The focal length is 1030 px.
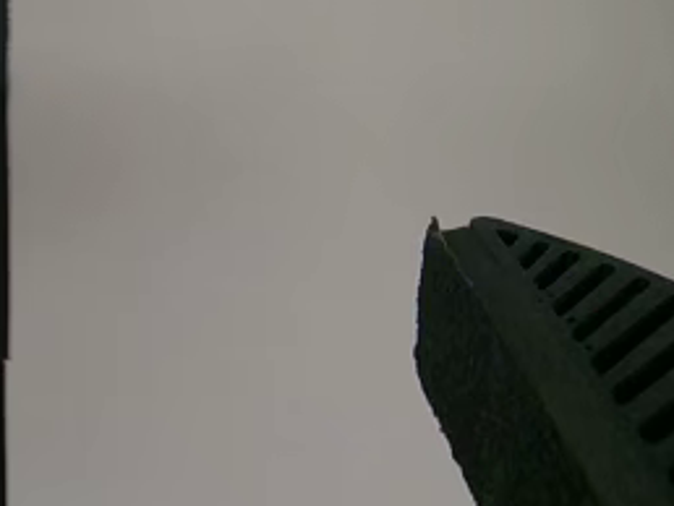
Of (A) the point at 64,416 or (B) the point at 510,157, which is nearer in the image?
(A) the point at 64,416

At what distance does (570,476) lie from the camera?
8.3cm

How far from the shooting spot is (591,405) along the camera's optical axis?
88 mm

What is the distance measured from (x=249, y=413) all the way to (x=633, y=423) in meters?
0.282

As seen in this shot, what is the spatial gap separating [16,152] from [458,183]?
173mm

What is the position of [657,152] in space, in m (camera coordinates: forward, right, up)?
(0.456, 0.130, 0.043)

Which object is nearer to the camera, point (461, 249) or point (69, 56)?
point (461, 249)

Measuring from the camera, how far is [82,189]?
0.368m

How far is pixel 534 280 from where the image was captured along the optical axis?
105mm

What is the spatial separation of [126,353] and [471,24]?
0.210 meters

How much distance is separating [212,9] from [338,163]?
0.082 metres

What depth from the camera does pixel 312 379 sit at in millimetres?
371

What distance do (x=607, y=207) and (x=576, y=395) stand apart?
0.361 meters

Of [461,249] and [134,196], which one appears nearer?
[461,249]

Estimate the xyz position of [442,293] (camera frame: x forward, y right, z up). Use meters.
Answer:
(0.113, 0.011, -0.004)

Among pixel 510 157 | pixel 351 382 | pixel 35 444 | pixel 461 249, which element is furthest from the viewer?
pixel 510 157

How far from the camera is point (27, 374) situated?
13.31 inches

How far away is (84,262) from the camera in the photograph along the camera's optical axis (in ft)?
1.178

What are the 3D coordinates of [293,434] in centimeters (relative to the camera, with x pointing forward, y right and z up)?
(36.1, -1.6, -6.2)

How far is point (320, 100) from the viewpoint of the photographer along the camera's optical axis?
41.4 centimetres

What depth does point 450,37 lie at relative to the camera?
44.6cm

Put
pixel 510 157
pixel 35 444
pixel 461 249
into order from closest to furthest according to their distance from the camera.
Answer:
1. pixel 461 249
2. pixel 35 444
3. pixel 510 157

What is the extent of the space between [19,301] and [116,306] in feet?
0.111
